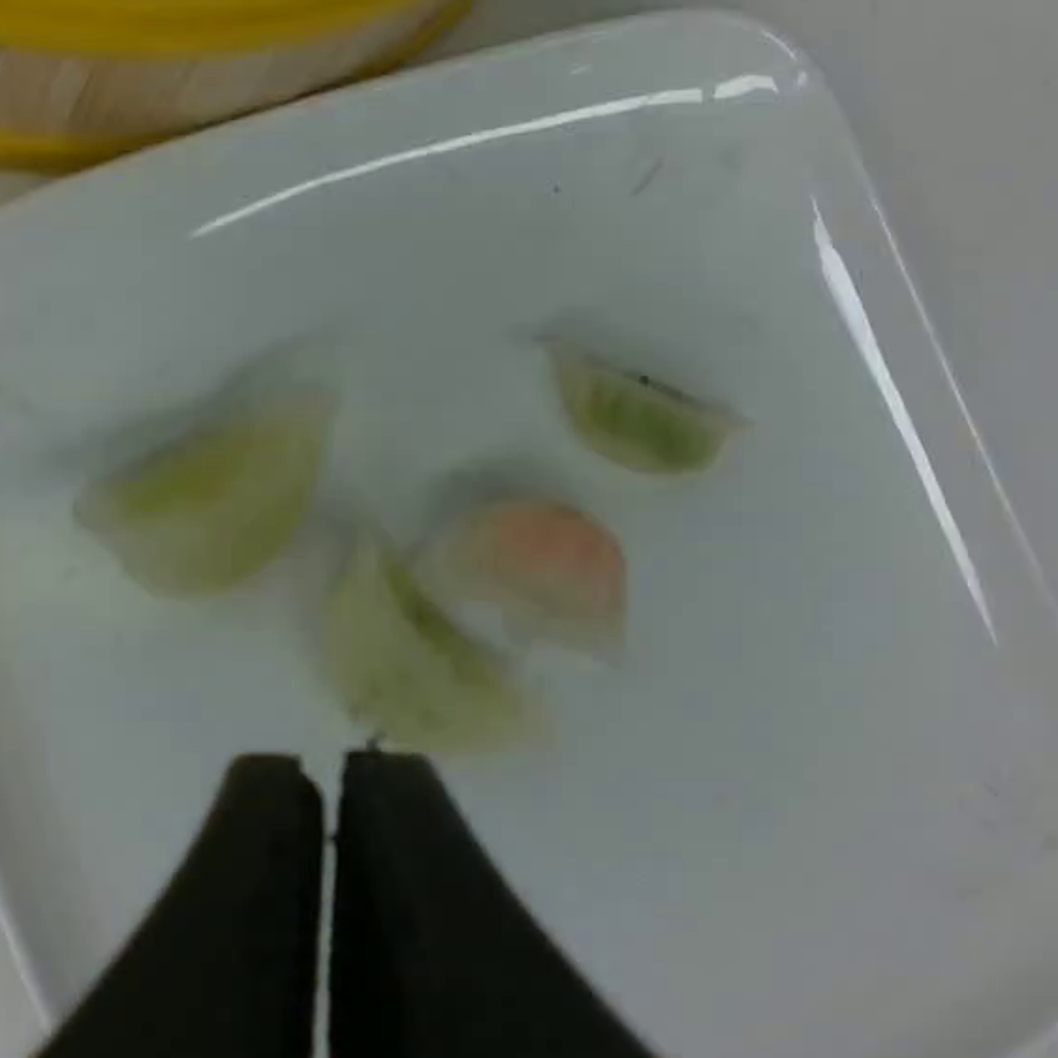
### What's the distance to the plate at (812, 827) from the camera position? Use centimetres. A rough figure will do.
I'd say 37 centimetres.

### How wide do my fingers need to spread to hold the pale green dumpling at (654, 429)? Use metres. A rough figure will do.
Approximately 0.02 metres.

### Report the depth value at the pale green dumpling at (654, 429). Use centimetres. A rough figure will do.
38 centimetres from the camera.

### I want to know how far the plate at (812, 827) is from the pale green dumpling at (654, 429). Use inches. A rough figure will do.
About 4 inches, straight-line.

